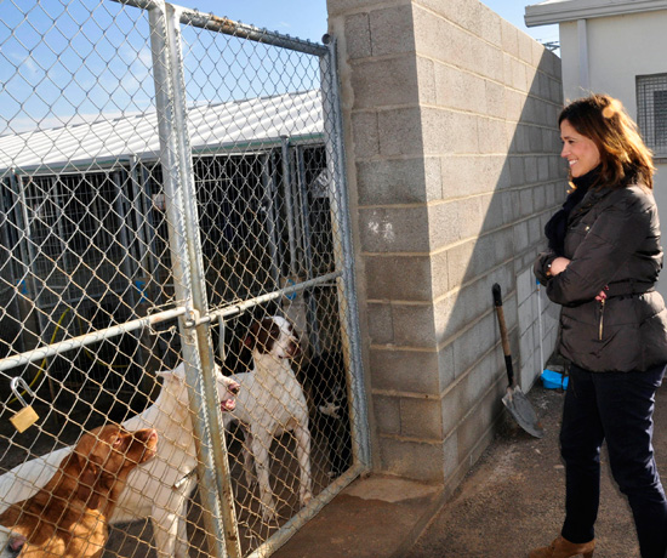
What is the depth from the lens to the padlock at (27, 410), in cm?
198.8
